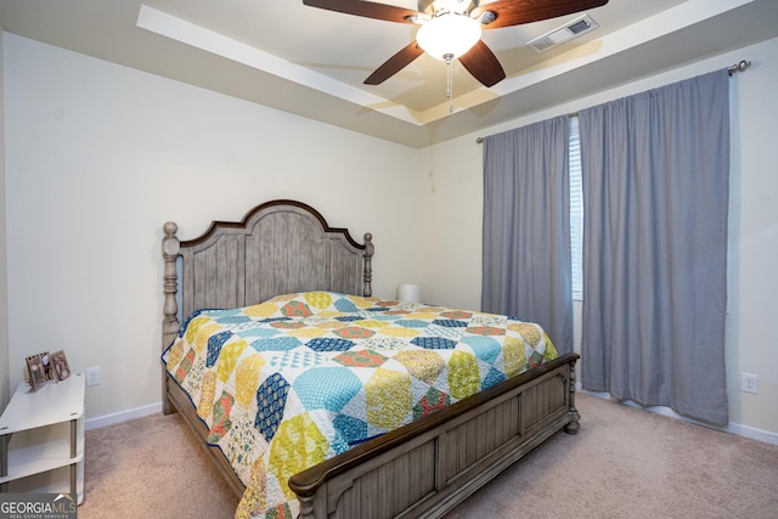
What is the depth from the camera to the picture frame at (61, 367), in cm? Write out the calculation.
Opposite edges: (56, 351), (64, 380)
True size across the line of sight: about 18.0 cm
Size in pixels = sqrt((64 - 56)^2 + (380 - 351)^2) = 30 px
Focal length: about 370 px
Distance = focal length * true size / size in pixels = 370 * 18.0 / 30 = 222.0 cm
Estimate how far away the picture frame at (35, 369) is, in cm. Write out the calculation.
Opposite edges: (35, 354), (35, 391)
True size across the line of sight: about 20.7 cm
Size in pixels = 391 - 354 = 37 px
Distance = focal length * true size / size in pixels = 370 * 20.7 / 37 = 207.0 cm
